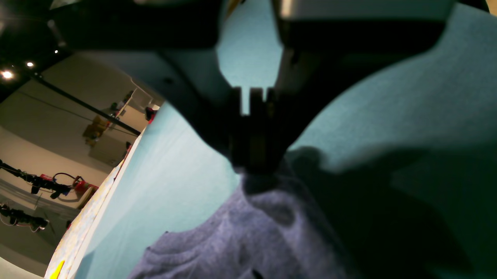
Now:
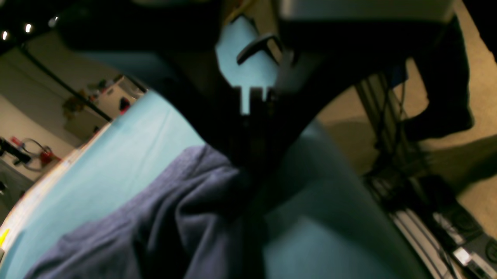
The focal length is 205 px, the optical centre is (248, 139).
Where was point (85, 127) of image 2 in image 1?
[110, 151]
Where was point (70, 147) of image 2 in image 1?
[100, 173]
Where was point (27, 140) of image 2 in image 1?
[56, 174]
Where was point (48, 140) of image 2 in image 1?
[77, 171]
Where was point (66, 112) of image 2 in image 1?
[88, 140]
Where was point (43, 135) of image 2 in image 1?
[70, 166]
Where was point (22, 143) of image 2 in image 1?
[53, 178]
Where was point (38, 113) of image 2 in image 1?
[61, 147]
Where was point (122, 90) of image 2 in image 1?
[134, 109]
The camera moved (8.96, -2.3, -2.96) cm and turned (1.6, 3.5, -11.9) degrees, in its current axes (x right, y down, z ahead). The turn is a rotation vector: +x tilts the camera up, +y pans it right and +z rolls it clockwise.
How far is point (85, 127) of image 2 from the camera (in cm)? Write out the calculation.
In image 1: (110, 151)
Lens distortion: small
With the camera's turn undone = (110, 151) rotated by (-1.6, -3.5, 11.9) degrees = (91, 126)
Parallax in x = 91 - 85 = 6 px, too small to triangulate
Depth ~ 404.1 cm
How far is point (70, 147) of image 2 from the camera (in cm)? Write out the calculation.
In image 1: (100, 173)
Lens distortion: small
With the camera's turn undone = (100, 173) rotated by (-1.6, -3.5, 11.9) degrees = (75, 146)
Parallax in x = 75 - 70 = 5 px, too small to triangulate
Depth ~ 384.8 cm
